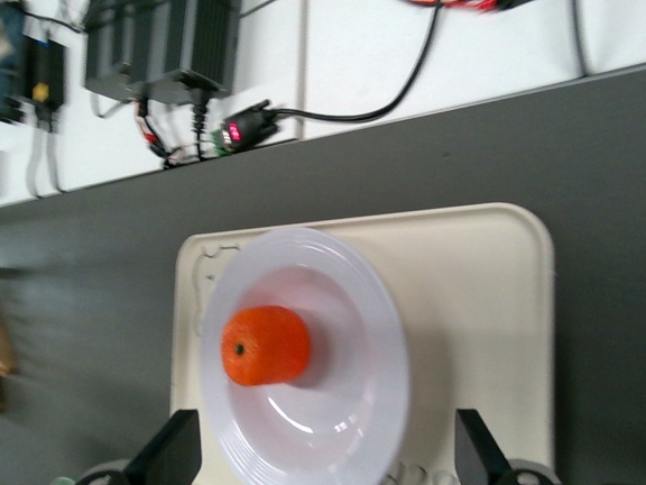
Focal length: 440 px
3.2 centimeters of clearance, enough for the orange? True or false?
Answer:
false
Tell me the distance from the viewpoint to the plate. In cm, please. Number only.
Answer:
36.3
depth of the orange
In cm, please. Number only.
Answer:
32.0
